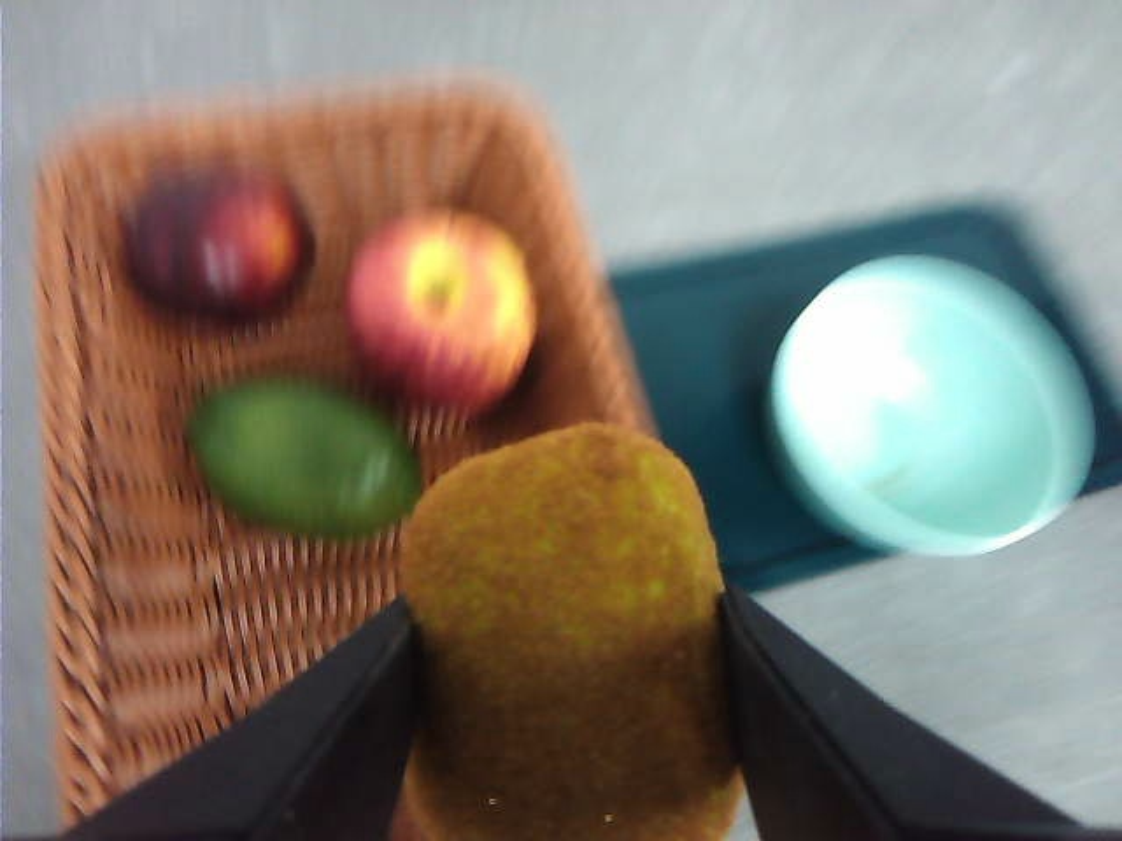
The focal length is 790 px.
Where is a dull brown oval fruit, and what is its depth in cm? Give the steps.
Location: (565, 631)
Edge pixels: (422, 633), (718, 631)
Span in the image = sqrt((718 - 422)^2 + (633 - 631)^2) = 296 px
Physical span ≈ 4.0 cm
Distance from the camera = focal length * physical span / span in the image = 790 * 4.0 / 296 = 10.7 cm
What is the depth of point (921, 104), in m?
0.45
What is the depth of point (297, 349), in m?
0.33
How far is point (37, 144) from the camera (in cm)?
36.3
